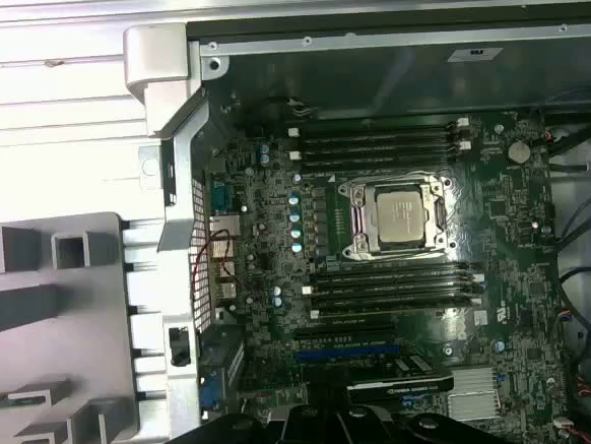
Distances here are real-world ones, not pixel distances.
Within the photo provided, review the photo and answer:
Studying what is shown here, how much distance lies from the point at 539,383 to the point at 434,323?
0.110 m

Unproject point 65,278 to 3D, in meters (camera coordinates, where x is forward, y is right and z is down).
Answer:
(0.365, -0.210, 0.052)

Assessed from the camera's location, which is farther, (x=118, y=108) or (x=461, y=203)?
(x=118, y=108)

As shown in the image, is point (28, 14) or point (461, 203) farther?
point (28, 14)

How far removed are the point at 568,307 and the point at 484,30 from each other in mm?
260

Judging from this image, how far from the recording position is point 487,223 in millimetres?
359

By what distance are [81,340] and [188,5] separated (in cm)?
32.9

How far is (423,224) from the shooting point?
35.2 centimetres

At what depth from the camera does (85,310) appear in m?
0.364

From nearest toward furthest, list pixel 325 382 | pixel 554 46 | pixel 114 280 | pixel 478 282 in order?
pixel 325 382
pixel 554 46
pixel 478 282
pixel 114 280

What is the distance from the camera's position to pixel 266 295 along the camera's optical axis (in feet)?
1.158

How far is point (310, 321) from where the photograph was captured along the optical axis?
35.1 cm

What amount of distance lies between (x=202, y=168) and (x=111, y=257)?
0.448 feet

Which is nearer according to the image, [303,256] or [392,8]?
[303,256]

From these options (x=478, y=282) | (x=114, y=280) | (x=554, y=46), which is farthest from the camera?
(x=114, y=280)

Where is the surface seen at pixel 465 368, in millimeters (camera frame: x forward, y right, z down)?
(347, 150, 129)

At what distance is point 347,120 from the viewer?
0.362m

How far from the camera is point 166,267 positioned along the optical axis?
0.204 meters

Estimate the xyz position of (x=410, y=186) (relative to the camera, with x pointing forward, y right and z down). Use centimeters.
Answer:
(35.7, 10.2, -3.1)

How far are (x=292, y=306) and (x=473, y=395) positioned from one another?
175 millimetres

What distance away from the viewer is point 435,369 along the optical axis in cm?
29.4

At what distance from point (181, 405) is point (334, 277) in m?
0.183

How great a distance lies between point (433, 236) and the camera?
0.353m
